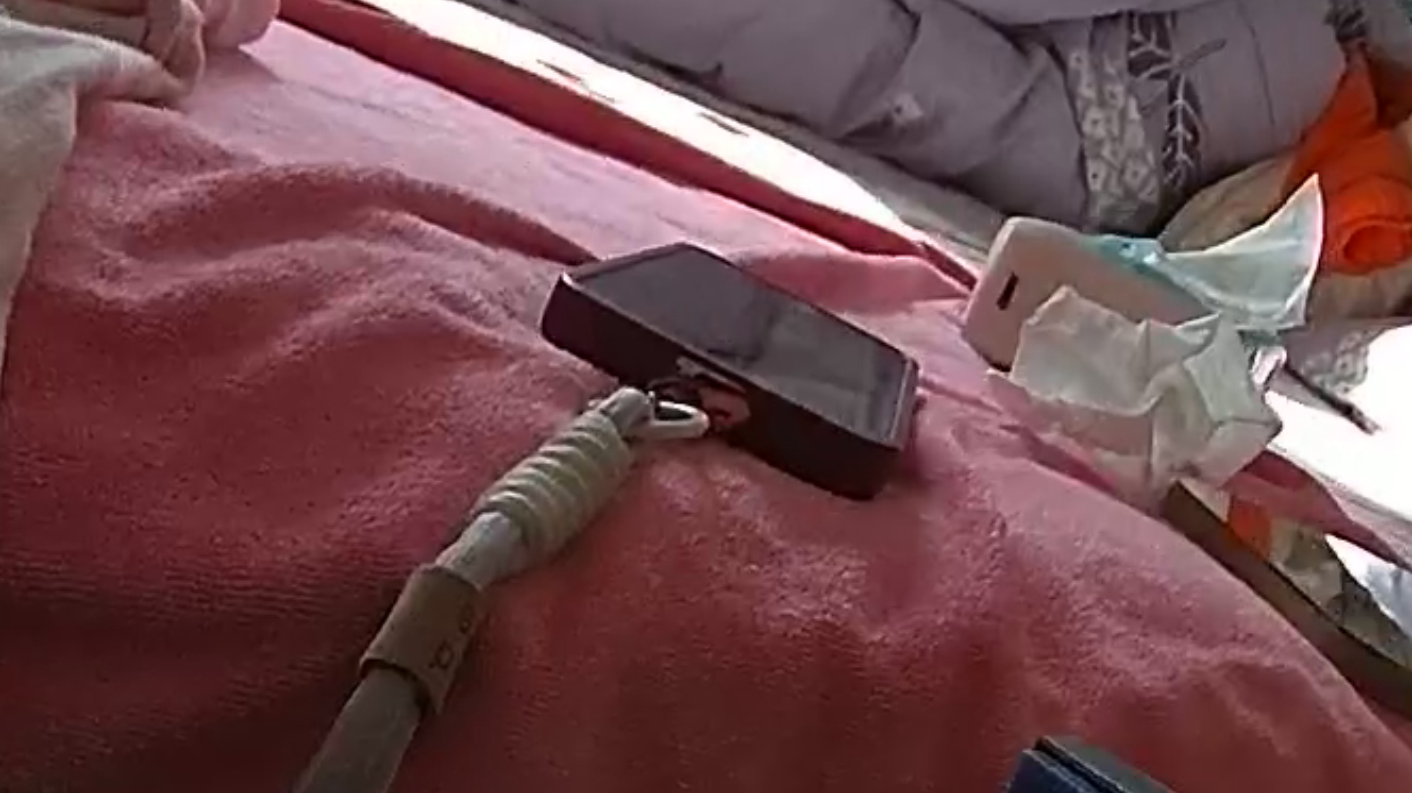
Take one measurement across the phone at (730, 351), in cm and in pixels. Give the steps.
True size ≈ 7.7 cm
Opposite edges: (576, 269), (904, 444)
Size in the image = sqrt((904 - 576)^2 + (444 - 269)^2) = 372 px
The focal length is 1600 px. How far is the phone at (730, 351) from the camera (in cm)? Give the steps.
Distance = focal length * true size / size in the image = 1600 * 7.7 / 372 = 33.1 cm
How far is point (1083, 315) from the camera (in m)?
0.441
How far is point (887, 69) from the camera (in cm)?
118.0
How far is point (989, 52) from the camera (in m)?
1.190
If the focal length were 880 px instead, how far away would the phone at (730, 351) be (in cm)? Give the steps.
Distance = focal length * true size / size in the image = 880 * 7.7 / 372 = 18.2 cm
